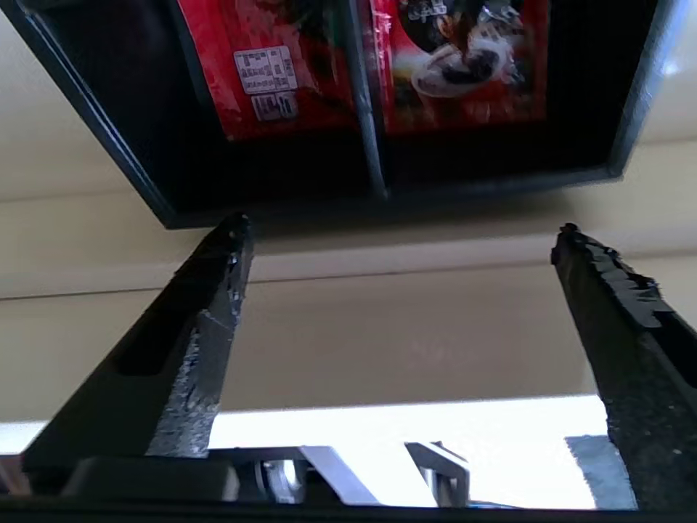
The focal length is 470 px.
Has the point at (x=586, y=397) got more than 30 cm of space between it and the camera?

No.

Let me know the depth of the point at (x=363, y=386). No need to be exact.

That's 15 cm.

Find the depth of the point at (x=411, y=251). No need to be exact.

Estimated at 18 cm.

